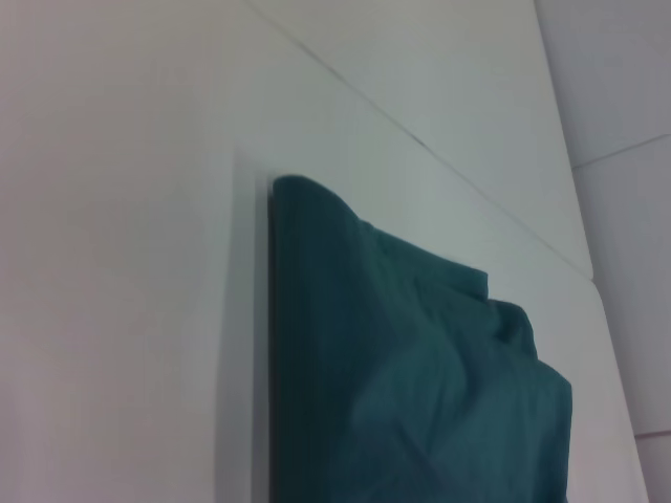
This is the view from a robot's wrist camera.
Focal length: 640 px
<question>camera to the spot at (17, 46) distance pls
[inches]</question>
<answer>9.1 in.</answer>
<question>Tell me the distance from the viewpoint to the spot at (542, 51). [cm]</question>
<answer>99.6 cm.</answer>
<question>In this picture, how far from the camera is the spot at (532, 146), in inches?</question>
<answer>30.9 in.</answer>
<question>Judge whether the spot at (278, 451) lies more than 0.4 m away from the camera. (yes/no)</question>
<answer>No.</answer>
